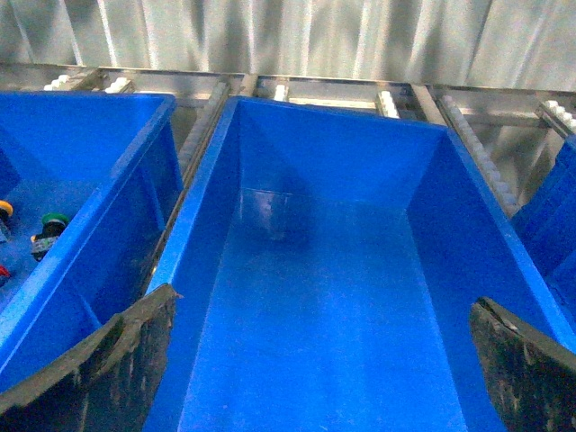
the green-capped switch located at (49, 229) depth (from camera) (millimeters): 505
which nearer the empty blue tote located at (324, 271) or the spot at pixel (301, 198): empty blue tote located at (324, 271)
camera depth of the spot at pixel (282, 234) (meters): 0.59
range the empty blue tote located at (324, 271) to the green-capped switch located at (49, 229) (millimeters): 398
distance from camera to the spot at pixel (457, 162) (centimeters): 51
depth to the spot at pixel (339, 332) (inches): 18
